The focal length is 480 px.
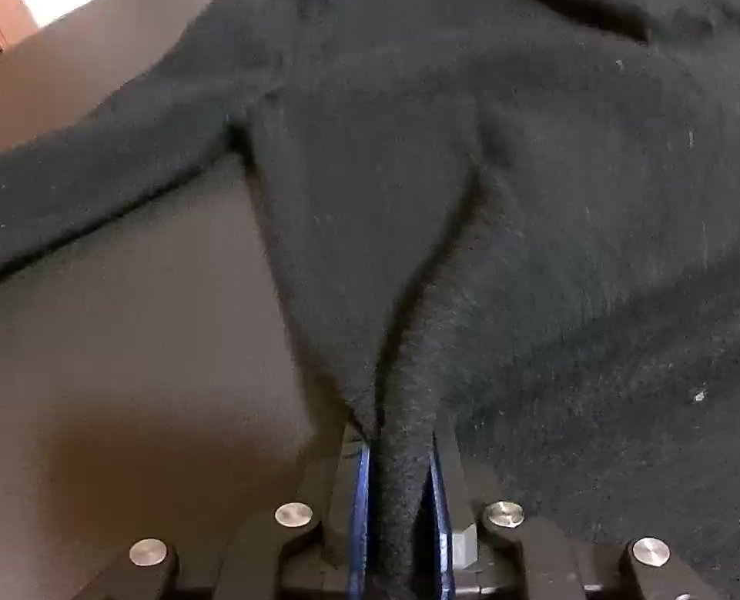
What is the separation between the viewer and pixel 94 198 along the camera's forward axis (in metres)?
0.180

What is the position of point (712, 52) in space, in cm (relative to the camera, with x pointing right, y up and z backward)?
(19.4, 14.2, -19.1)

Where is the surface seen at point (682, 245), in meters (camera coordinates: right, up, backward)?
(0.109, 0.019, -0.139)

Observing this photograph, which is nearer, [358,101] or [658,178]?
[658,178]

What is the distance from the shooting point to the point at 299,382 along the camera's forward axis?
0.149 m

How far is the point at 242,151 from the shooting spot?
19.2 centimetres

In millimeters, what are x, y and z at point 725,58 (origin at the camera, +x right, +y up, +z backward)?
(202, 140, -188)

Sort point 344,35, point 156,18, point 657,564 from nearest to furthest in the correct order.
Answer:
point 657,564
point 344,35
point 156,18

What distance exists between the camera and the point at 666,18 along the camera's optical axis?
200 millimetres

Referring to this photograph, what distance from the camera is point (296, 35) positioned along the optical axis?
219 mm

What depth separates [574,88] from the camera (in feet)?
0.588

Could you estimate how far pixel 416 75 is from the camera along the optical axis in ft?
0.629

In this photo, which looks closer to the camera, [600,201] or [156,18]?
[600,201]

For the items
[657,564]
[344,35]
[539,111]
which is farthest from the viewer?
[344,35]

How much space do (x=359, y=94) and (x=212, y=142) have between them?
66mm

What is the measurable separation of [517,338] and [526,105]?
0.348ft

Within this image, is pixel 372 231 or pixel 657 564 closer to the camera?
pixel 657 564

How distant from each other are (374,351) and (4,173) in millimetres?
192

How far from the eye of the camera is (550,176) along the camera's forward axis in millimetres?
158

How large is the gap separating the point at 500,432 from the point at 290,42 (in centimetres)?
20.7

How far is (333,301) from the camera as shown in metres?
0.151

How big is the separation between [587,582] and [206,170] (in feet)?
0.642
